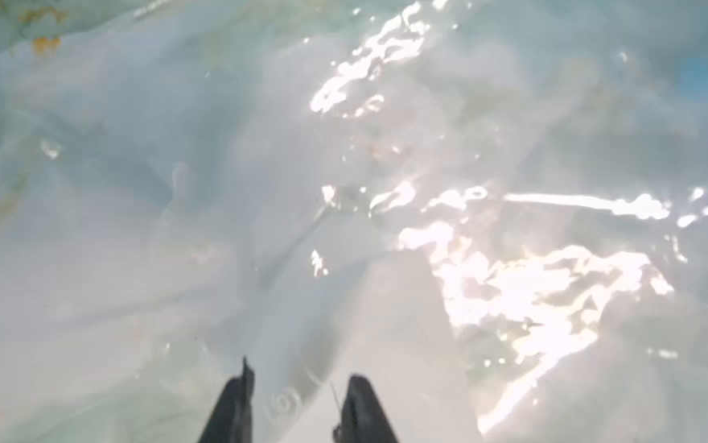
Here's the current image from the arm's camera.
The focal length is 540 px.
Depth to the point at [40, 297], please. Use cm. Around 14.1 cm.
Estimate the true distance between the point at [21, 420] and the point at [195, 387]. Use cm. Around 4.6 cm.
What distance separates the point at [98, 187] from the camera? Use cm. Around 14.2 cm.
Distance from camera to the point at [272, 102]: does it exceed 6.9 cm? Yes.
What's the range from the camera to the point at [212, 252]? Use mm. Around 159 mm.
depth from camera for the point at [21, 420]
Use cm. Around 14.4 cm.
